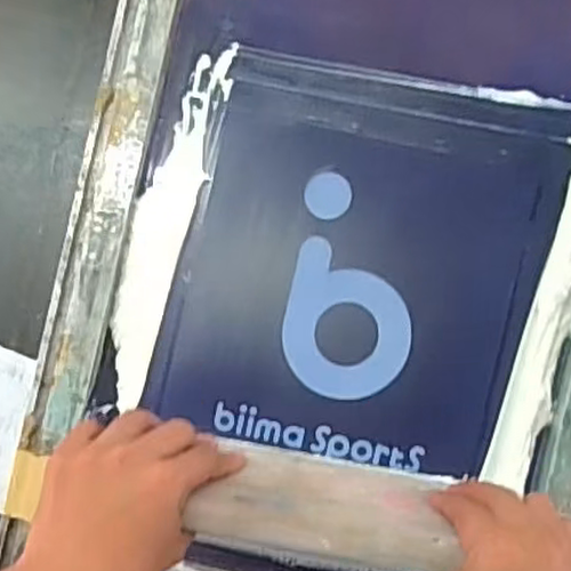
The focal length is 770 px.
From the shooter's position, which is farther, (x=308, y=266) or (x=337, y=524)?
(x=308, y=266)

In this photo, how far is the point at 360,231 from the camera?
1.861 feet

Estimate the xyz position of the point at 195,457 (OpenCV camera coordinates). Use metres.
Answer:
(-0.053, 0.102, 0.442)

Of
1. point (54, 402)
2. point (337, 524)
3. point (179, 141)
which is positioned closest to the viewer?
point (337, 524)

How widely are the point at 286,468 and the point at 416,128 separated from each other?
0.26 metres

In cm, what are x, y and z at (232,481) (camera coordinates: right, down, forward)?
(-3.3, 12.2, 46.2)

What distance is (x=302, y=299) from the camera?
563 millimetres

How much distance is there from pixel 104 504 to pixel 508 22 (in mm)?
439

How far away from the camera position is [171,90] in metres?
0.59

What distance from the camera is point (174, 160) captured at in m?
0.58

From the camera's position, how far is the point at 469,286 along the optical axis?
557 mm

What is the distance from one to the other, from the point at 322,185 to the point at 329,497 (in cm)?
22.6

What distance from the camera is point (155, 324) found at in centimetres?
55.8

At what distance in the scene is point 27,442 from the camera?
522 millimetres

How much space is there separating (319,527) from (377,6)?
373 mm

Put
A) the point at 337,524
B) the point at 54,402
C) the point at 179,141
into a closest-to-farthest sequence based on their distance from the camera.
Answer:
the point at 337,524
the point at 54,402
the point at 179,141

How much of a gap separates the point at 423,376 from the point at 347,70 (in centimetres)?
22.5

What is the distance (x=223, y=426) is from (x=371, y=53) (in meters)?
0.29

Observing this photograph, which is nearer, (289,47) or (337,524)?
(337,524)

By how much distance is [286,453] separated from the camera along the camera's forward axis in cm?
52.7

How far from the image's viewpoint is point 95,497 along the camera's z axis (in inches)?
15.72

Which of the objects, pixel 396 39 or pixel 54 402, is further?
pixel 396 39

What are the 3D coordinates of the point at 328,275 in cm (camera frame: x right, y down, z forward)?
(3.0, -0.3, 56.6)
